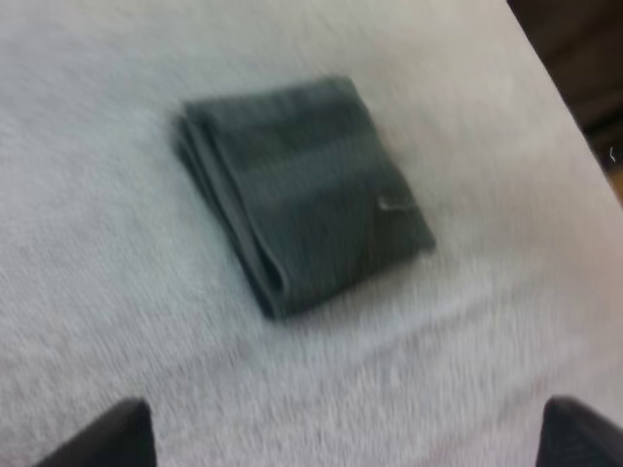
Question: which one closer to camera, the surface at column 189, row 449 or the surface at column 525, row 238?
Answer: The closer one is the surface at column 189, row 449.

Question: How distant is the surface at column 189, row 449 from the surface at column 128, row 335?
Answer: It comes to 6.3 cm.

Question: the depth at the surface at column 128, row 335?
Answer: Roughly 29.7 cm from the viewpoint.

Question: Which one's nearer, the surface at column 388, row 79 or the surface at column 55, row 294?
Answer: The surface at column 55, row 294 is nearer the lens.

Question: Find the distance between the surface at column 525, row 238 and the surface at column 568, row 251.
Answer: I get 5.4 cm.

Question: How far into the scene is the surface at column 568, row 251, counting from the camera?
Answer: Estimated at 53.5 cm.

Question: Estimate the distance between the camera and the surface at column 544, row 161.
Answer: Depth: 57.5 cm.

